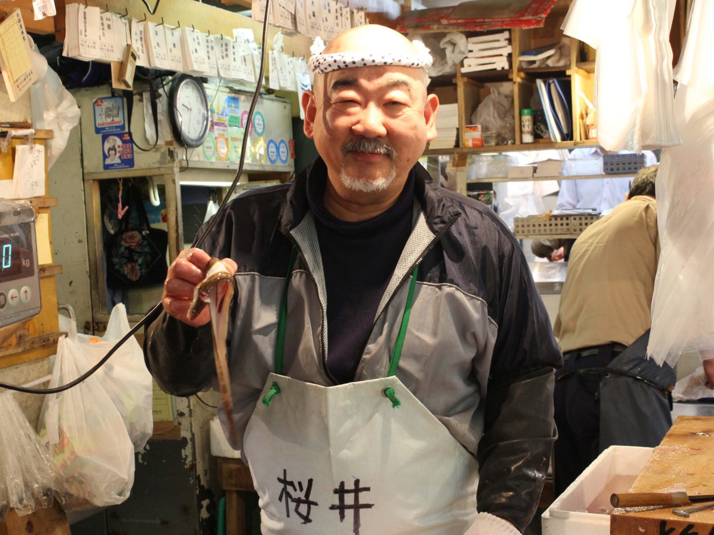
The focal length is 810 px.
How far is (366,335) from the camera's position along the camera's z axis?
166 cm

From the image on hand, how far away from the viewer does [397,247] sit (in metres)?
1.74

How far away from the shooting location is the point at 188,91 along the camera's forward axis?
388 centimetres

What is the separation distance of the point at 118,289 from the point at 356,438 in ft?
9.27

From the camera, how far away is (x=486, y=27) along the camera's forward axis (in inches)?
174

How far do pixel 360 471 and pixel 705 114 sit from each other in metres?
0.98

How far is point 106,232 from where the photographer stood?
4.12 meters

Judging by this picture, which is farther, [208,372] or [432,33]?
[432,33]

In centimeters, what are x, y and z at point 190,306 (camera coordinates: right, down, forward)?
(-30, 7, 144)

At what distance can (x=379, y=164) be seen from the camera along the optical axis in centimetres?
165

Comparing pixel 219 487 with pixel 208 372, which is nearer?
pixel 208 372

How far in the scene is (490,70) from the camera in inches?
187

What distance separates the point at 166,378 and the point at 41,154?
1687mm

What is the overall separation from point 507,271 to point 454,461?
416 mm

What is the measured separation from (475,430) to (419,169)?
0.59 m

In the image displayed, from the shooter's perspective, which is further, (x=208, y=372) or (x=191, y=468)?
(x=191, y=468)

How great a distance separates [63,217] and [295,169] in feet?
5.11

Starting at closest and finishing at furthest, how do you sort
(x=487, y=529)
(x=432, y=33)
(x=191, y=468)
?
1. (x=487, y=529)
2. (x=191, y=468)
3. (x=432, y=33)

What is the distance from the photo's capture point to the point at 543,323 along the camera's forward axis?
5.71 feet

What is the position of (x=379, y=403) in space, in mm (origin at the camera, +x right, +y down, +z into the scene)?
(44, 273, 1622)

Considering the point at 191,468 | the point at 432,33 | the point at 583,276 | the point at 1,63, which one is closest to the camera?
the point at 1,63

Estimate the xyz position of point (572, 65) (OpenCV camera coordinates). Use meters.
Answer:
(1.20, -1.13, 4.52)

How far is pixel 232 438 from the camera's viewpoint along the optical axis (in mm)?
1667
